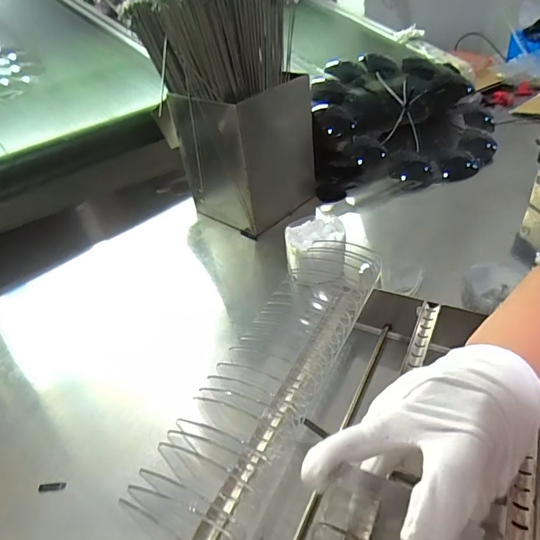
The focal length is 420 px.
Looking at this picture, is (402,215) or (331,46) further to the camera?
(331,46)

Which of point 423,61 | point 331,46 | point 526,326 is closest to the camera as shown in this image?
point 526,326

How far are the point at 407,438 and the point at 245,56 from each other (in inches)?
22.33

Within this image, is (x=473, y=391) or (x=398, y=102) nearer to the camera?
(x=473, y=391)

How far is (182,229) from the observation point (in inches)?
29.69

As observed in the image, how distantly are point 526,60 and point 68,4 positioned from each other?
46.66 inches

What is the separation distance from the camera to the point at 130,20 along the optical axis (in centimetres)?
54.9

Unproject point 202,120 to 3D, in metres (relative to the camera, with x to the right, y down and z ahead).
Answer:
(-0.096, -0.212, 0.591)

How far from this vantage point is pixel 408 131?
0.780 meters

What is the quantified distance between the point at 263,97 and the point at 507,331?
0.420m

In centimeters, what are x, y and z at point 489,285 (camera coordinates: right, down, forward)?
(29.3, 2.0, 55.9)

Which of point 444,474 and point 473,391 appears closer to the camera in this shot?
point 444,474

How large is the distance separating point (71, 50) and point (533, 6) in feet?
4.127

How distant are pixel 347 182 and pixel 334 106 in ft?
0.516

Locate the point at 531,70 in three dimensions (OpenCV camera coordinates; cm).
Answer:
(66.8, -51.1, 107.0)

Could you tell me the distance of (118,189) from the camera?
34.09 inches

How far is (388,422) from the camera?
23.0 centimetres

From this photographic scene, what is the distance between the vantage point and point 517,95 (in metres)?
1.023

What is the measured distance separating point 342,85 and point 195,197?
1.236ft

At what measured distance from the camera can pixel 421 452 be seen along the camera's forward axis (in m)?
0.211

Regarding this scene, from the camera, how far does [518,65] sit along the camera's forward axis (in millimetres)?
1100

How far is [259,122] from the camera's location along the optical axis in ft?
1.875

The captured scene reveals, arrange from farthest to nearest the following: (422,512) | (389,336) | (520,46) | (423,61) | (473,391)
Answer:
1. (520,46)
2. (423,61)
3. (389,336)
4. (473,391)
5. (422,512)
